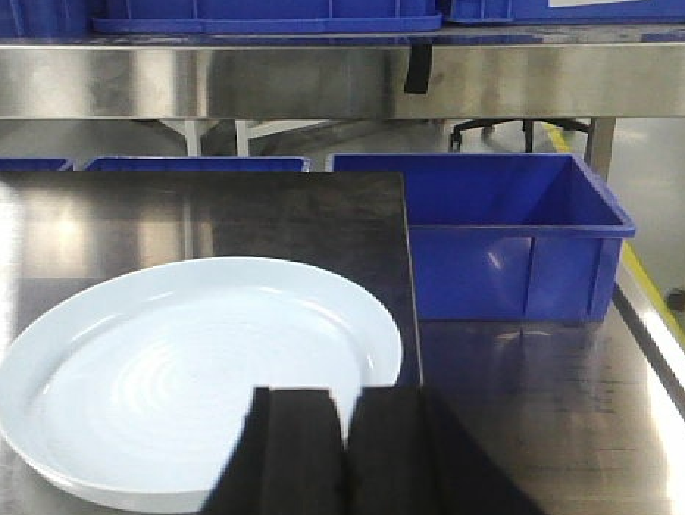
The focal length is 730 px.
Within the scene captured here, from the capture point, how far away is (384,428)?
10.3cm

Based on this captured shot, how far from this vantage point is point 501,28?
71.7 cm

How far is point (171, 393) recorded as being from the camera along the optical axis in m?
0.344

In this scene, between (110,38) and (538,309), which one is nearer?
(110,38)

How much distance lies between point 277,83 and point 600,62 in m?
0.244

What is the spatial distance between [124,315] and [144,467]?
0.343 ft

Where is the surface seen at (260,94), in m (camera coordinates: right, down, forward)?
(-0.063, -0.127, 0.568)

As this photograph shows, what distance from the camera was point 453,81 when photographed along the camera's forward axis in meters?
0.560

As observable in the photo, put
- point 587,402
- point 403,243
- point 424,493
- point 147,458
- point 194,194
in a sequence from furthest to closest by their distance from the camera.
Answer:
point 587,402
point 194,194
point 403,243
point 147,458
point 424,493

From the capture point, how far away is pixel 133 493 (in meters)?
0.282

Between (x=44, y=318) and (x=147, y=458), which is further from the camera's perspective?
(x=44, y=318)

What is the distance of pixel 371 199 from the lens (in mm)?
545

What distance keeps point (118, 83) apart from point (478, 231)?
641 millimetres

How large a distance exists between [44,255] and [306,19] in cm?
37.1

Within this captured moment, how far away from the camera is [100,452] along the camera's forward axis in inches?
12.32

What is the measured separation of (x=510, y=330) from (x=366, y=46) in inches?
27.20

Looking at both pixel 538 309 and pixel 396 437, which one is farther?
pixel 538 309

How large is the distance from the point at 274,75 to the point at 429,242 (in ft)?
1.883

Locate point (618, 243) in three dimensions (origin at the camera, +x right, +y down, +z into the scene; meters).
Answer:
(0.405, -0.021, 1.084)

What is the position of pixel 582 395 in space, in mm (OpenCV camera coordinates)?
(320, 183, 988)

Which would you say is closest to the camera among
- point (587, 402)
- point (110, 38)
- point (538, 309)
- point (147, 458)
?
point (147, 458)

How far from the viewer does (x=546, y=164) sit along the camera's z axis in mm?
1301

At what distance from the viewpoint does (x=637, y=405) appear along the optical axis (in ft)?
3.161
